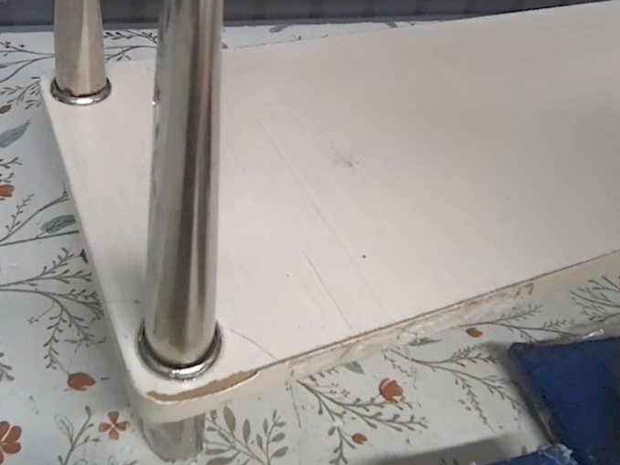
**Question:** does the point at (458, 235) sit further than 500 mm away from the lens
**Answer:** No.

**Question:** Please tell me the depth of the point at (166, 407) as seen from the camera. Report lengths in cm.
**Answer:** 20.3

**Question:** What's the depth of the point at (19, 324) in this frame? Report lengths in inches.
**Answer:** 11.0

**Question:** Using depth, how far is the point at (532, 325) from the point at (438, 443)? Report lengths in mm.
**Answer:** 95

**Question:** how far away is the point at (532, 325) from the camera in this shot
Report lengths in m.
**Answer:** 0.346

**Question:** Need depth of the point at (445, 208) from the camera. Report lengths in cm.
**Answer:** 29.5

